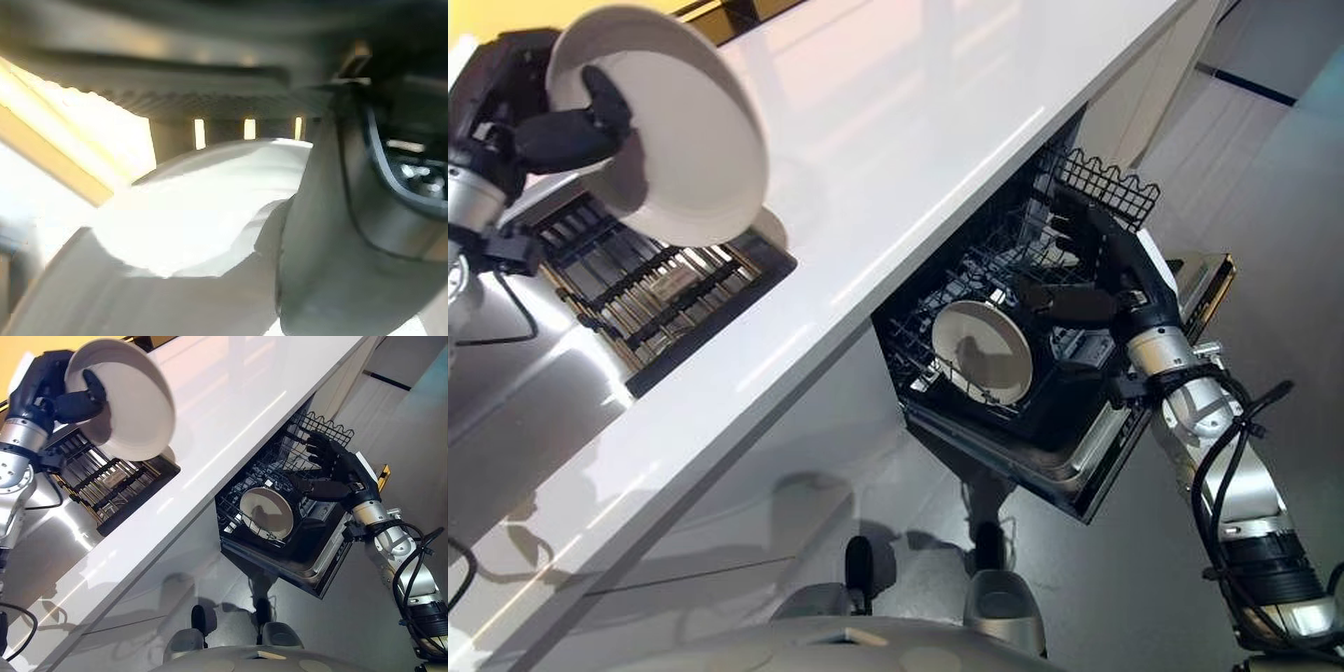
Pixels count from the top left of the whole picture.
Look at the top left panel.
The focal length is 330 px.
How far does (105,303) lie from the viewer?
0.317 feet

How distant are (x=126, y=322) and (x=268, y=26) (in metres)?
0.089

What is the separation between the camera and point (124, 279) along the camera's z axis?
9.8 cm

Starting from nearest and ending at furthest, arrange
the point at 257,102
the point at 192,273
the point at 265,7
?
the point at 265,7, the point at 257,102, the point at 192,273

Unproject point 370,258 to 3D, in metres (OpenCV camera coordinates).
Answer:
(0.025, 0.015, 0.052)

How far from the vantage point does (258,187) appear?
11.4cm

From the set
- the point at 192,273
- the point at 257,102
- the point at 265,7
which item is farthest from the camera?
the point at 192,273

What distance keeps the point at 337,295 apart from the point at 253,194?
0.055 meters

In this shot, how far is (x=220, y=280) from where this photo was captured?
4.09 inches

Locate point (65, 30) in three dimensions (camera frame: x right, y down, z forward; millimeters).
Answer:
(-23, -20, 56)

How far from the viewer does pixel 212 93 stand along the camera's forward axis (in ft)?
0.233

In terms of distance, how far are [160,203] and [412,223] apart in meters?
0.074

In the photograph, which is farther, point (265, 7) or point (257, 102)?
point (257, 102)

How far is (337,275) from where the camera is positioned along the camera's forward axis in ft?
0.194

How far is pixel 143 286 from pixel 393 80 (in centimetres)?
8.7

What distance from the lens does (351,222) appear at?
0.052 meters

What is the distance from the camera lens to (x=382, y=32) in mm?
48

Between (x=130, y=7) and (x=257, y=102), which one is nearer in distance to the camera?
(x=130, y=7)

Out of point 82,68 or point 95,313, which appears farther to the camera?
point 95,313

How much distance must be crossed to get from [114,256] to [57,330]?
23mm

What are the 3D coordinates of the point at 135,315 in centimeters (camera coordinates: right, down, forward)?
(-2.7, 4.4, 9.9)

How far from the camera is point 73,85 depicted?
6.9 centimetres

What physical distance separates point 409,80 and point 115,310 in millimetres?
95
